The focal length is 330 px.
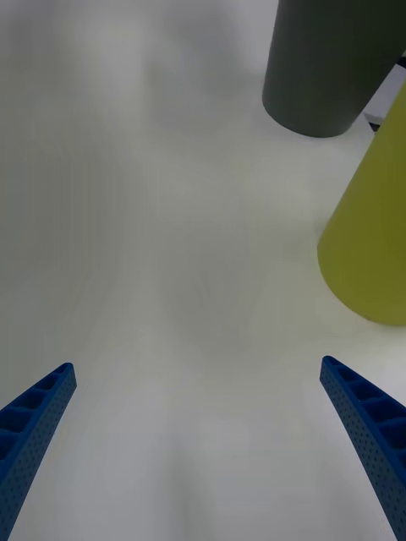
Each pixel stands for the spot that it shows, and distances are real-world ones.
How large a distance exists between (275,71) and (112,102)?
252 millimetres

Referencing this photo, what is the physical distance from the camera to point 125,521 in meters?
0.265

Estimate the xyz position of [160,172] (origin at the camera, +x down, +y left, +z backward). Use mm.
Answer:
(-138, 54, -456)

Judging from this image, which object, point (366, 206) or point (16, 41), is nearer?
point (366, 206)

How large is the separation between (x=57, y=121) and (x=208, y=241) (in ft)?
0.958

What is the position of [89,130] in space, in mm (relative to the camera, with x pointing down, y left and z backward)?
(-207, 160, -478)

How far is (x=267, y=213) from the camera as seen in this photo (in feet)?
1.458

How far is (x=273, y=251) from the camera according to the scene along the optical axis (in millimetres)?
415

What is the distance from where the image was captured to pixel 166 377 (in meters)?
0.325

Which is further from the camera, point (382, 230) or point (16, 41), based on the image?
point (16, 41)

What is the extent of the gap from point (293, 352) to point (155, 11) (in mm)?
714

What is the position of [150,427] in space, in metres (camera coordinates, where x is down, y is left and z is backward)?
(0.141, 0.044, -0.302)

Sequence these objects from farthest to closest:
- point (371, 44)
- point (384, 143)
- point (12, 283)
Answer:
point (371, 44) > point (12, 283) > point (384, 143)

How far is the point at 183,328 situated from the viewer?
0.353 meters

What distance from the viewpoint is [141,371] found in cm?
32.5

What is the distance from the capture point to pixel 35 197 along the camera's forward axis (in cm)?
41.0

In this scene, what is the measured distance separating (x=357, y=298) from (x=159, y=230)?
0.241 m

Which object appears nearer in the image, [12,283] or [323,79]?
[12,283]

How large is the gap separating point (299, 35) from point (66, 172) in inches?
13.68

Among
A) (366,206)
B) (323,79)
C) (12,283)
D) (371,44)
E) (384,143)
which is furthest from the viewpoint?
(323,79)

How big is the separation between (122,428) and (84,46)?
62.1 centimetres

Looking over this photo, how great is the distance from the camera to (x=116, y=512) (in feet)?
0.877

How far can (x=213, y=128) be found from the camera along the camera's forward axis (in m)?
0.515
